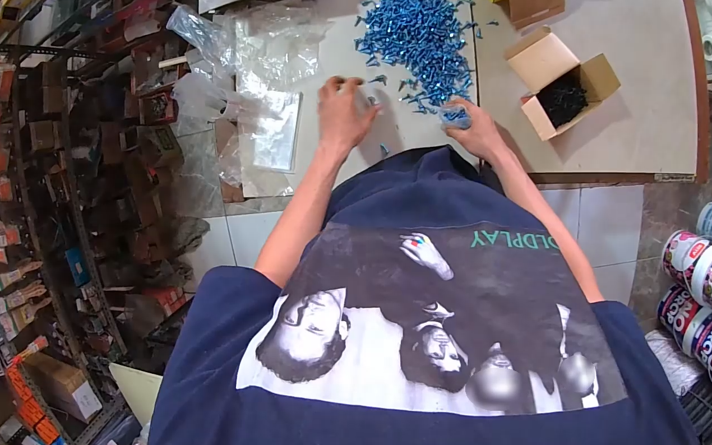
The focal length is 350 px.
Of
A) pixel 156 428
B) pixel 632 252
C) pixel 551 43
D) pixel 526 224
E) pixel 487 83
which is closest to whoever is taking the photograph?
pixel 156 428

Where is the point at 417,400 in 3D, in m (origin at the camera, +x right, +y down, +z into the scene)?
(0.032, 0.098, 0.169)

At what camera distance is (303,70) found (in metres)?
0.603

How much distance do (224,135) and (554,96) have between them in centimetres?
62.7

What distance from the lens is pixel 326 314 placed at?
229 millimetres

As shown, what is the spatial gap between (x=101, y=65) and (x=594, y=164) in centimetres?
194.3

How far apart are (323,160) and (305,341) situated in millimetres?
334

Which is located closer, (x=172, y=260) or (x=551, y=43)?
(x=551, y=43)

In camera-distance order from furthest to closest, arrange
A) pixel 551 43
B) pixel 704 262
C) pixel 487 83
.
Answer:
pixel 704 262
pixel 487 83
pixel 551 43

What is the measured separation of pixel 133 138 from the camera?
1.379 m

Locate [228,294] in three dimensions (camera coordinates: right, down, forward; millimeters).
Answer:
(-124, 69, 313)

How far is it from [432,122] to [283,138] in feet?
0.938

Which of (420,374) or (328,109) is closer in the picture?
(420,374)

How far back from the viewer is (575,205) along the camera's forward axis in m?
1.303

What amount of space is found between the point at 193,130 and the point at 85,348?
4.344 feet

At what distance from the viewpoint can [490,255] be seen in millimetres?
283

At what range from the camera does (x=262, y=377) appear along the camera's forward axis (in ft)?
0.602

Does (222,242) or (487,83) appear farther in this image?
(222,242)

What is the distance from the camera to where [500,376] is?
182 millimetres

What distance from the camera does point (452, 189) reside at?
33.3 cm

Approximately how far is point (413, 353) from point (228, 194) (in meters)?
0.595

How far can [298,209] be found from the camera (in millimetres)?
461

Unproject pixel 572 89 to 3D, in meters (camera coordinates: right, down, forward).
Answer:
(0.390, -0.244, 0.505)
